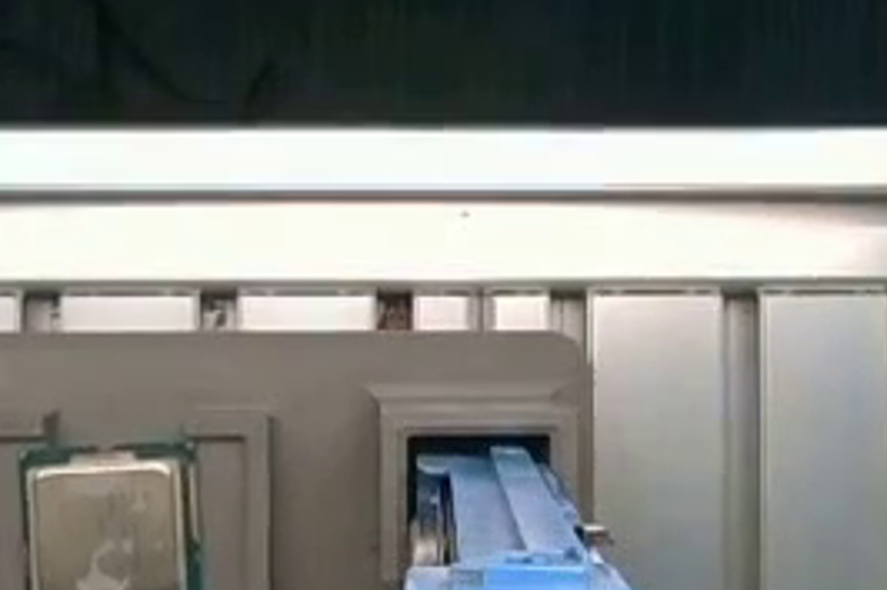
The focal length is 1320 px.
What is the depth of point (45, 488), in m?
0.277
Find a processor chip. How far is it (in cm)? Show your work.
Location: (115, 535)
Opposite edges: (28, 537), (195, 532)
Apparent size = √((195 - 28)² + (537 - 532)²) = 167 px
Real size ≈ 3.5 cm
Depth = focal length · real size / apparent size = 1320 · 3.5 / 167 = 27.7 cm
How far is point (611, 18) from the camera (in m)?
1.138
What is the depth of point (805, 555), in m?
0.303
